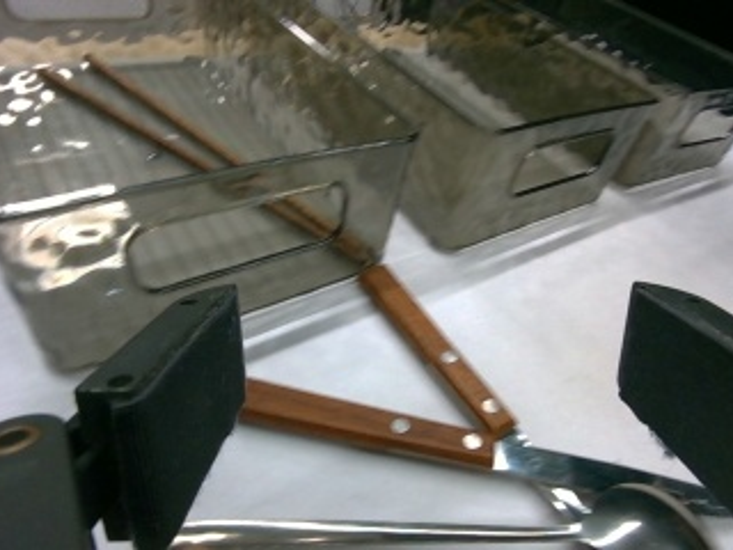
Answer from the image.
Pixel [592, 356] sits 0.236 meters from the camera.
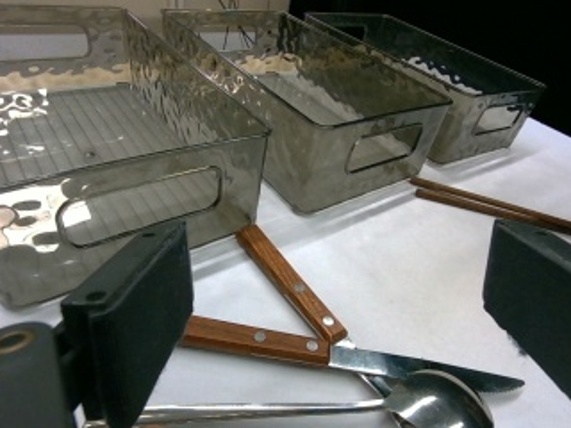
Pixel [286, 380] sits 0.194 meters from the camera.
